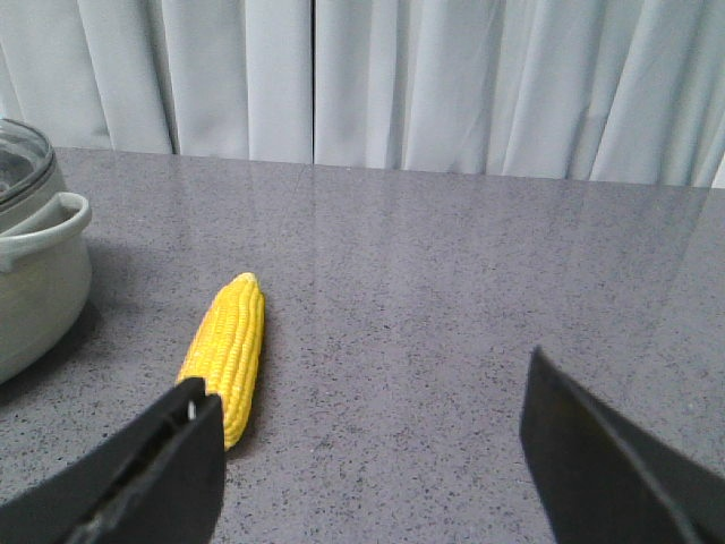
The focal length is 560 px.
(1) Do you know how far the fingertips are from the pot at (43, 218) in m? Return JSON.
Solution: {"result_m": 0.341}
(2) Does the lid lie closer than 1 metre to the tips of the claw? Return JSON.
Solution: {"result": true}
(3) fingertips to the corn, forward component along the gripper's pointing direction only in m? Return JSON.
Solution: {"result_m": 0.227}
(4) Which way is the corn from the gripper, left or right? Return JSON.
Solution: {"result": "left"}
